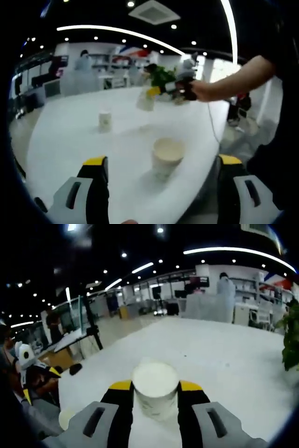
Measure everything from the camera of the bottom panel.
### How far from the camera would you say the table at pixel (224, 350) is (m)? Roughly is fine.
Close to 0.40 m.

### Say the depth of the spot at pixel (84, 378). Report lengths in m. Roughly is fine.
I'd say 0.36 m.

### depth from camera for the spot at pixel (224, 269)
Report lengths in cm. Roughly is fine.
280 cm, roughly.

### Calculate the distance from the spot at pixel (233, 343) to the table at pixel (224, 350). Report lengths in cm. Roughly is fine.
Looks like 11 cm.

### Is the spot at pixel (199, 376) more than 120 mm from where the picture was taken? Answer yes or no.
yes

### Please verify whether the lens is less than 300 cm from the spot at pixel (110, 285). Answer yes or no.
no

